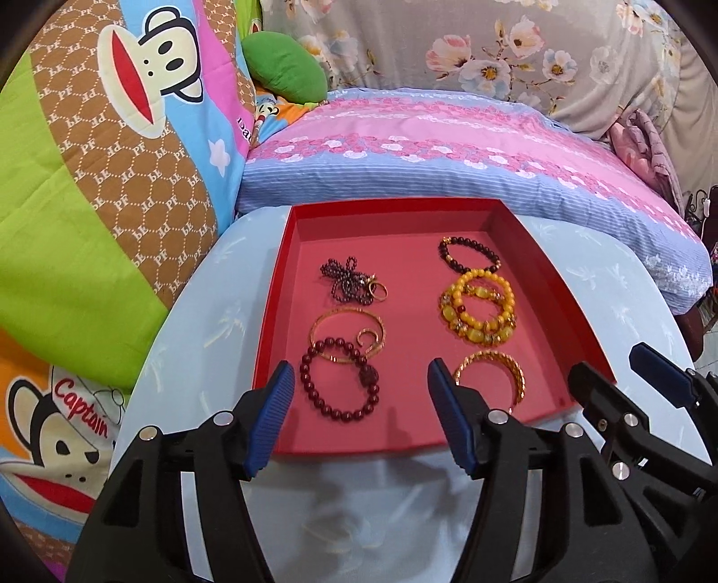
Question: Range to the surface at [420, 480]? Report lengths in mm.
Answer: 145mm.

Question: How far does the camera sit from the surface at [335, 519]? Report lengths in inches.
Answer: 5.1in.

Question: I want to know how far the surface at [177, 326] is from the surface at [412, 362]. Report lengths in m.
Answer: 0.227m.

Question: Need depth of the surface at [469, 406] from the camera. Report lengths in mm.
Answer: 81mm.

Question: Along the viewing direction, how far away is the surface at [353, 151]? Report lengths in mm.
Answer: 414mm.

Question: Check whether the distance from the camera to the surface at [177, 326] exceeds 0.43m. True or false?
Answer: False.

